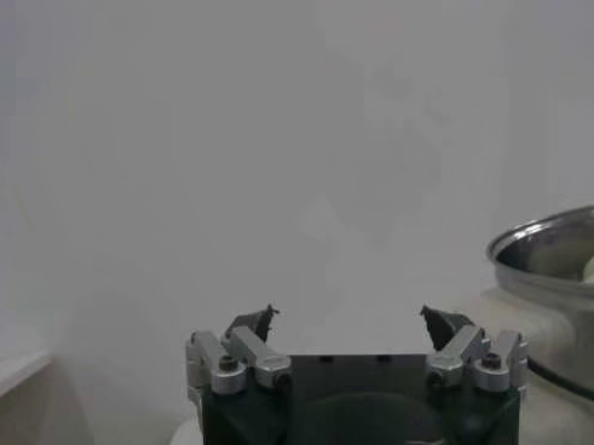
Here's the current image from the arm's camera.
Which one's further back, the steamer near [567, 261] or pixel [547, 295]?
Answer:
The steamer near [567, 261].
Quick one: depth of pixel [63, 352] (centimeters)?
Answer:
66.1 centimeters.
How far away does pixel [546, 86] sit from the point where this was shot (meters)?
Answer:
0.607 meters.
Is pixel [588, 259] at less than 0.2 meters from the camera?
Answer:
No.
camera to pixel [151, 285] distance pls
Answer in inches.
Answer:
25.5 inches.
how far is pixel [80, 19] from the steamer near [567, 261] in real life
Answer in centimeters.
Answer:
70.6 centimeters.
